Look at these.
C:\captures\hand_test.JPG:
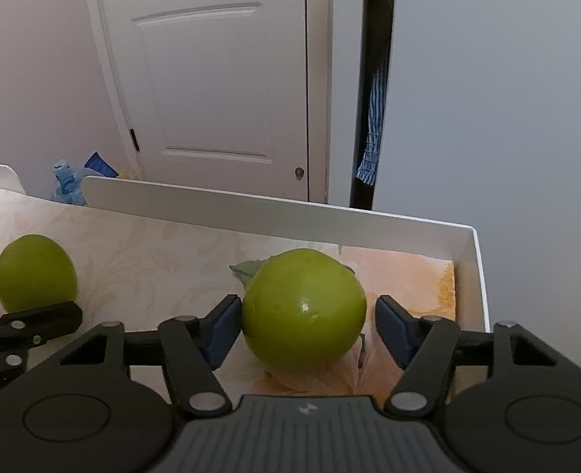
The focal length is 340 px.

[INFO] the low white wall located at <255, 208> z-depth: 203 mm.
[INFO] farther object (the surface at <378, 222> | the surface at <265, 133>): The surface at <265, 133>.
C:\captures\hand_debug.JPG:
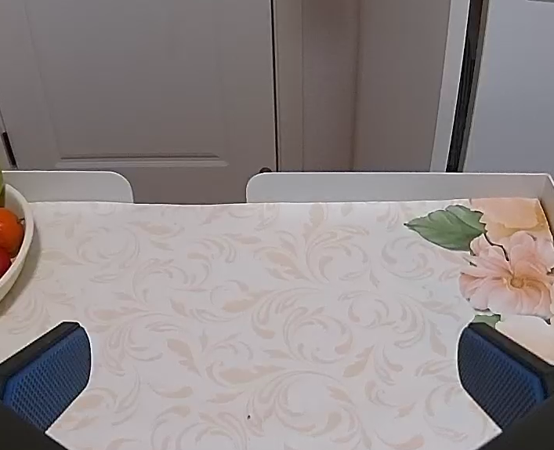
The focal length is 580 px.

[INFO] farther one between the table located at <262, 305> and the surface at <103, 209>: The surface at <103, 209>.
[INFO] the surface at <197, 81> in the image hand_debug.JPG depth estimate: 1405 mm.
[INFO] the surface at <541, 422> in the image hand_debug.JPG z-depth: 72 mm.
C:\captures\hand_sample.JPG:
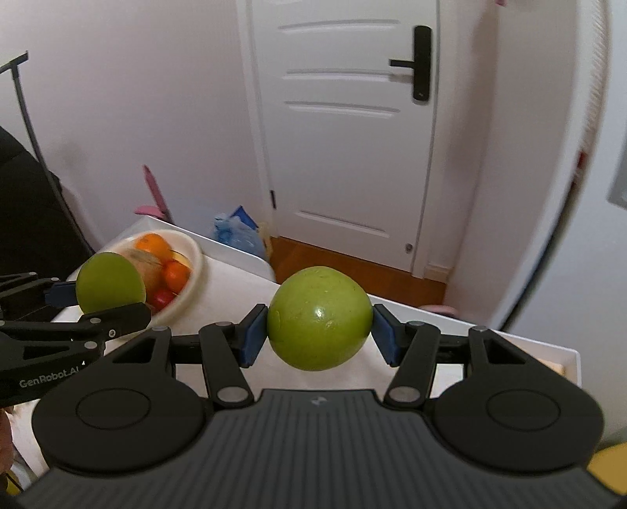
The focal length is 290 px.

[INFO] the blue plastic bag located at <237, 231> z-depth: 1051 mm.
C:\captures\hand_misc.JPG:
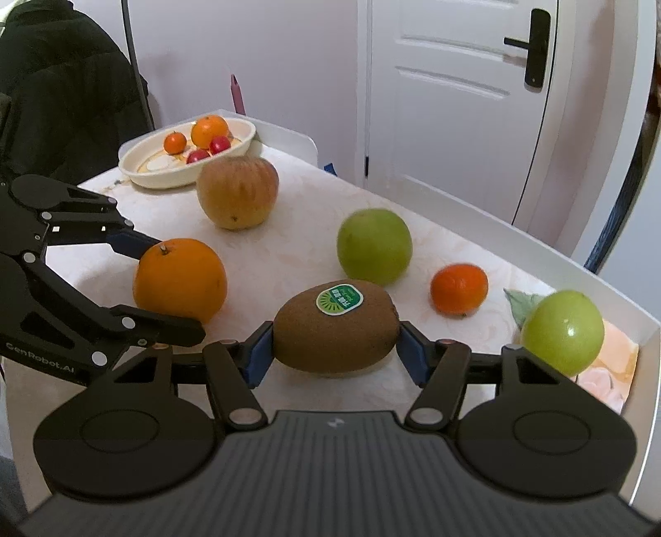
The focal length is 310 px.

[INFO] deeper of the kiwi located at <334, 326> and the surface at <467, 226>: The surface at <467, 226>.
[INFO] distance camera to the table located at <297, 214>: 286 mm.
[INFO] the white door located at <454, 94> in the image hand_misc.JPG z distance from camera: 967 mm.
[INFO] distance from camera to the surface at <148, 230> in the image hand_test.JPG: 229 mm.
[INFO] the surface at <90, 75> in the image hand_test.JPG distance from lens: 1059 mm.
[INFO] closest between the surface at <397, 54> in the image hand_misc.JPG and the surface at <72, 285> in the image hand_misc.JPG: The surface at <72, 285> in the image hand_misc.JPG.
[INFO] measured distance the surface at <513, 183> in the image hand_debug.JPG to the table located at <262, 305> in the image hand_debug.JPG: 254 mm.
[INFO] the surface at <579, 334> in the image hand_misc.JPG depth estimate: 127 mm.
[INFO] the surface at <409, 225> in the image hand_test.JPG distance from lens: 181 mm.
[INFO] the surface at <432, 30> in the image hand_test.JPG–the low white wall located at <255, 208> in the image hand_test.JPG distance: 154 mm.
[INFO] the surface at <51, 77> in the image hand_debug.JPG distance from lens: 1402 mm.
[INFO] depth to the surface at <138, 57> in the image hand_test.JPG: 1057 mm.
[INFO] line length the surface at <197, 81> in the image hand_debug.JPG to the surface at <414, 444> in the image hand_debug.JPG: 1204 mm.
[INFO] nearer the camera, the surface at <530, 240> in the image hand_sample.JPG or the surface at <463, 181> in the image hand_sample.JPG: The surface at <530, 240> in the image hand_sample.JPG.
